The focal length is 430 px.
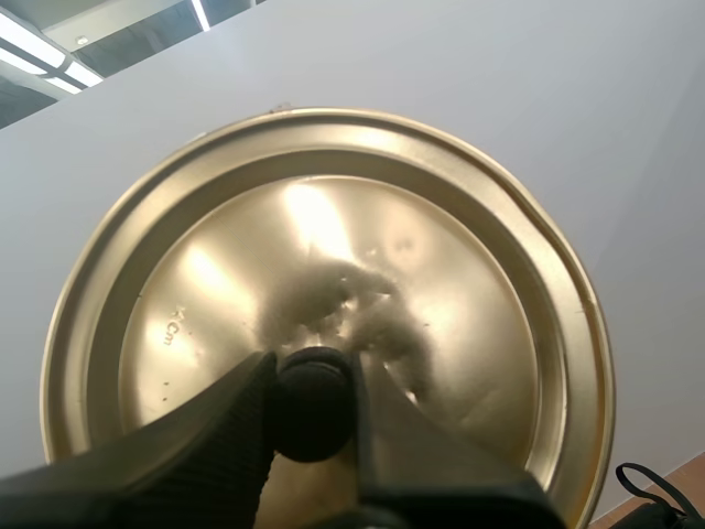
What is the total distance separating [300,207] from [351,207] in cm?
1.8

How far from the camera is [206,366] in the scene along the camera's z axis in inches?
5.65

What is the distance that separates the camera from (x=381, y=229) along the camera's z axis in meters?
0.146

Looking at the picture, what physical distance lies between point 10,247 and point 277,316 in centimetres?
54.9

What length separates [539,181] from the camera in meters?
0.549

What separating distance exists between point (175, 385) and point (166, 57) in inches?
19.65

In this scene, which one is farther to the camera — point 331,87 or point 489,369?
point 331,87

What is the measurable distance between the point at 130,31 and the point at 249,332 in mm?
532

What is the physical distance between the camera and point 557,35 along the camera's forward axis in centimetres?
53.8

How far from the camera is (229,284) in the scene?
5.75 inches

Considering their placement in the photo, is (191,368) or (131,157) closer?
(191,368)

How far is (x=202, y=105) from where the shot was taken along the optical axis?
0.522m

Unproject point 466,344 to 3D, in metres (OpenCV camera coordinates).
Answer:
(0.035, 0.027, 0.142)

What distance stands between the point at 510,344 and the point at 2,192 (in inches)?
24.23

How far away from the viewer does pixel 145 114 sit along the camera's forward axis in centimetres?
51.7

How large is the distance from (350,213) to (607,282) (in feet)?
1.718

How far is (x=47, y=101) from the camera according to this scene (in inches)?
20.00

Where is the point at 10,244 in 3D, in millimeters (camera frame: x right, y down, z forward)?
(-428, -23, 518)

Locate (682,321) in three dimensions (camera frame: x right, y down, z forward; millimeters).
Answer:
(441, 79, 581)

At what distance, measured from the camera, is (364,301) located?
144 mm

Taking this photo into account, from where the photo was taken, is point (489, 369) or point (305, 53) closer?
point (489, 369)
